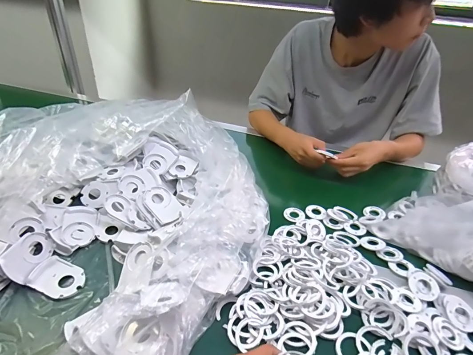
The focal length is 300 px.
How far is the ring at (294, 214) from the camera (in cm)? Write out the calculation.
Opposite edges: (283, 213), (305, 216)
Physical span ~ 4.8 cm
Span in pixels = sqrt((305 - 283)**2 + (216 - 213)**2) = 22 px
Depth = focal length * physical span / span in pixels = 300 * 4.8 / 22 = 65.5 cm
